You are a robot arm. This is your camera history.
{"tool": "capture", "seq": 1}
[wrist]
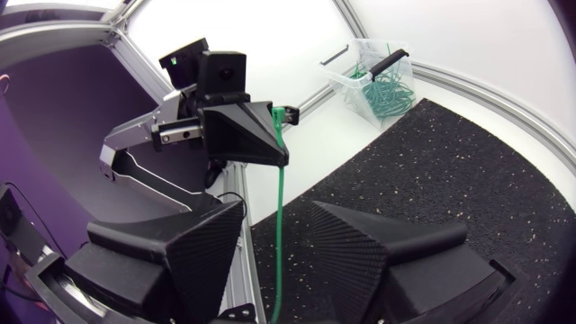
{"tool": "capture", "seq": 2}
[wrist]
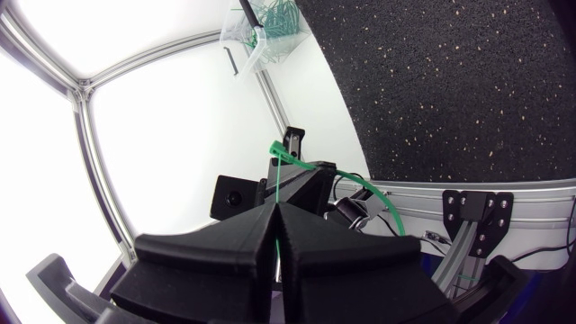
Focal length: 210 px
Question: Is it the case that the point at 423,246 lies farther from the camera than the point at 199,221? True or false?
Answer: False

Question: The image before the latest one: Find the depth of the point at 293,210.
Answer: Its depth is about 47.7cm.

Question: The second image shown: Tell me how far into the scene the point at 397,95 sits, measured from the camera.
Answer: It's 34.6cm away.

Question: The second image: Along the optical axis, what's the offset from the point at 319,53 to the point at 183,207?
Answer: By about 18.4cm.

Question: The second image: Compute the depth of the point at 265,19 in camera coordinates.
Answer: 49.7cm, roughly.

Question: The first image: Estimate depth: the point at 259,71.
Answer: I'd estimate 71.1cm.

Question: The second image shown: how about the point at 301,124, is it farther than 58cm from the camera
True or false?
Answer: True

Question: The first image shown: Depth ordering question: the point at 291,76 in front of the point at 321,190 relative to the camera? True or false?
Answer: False

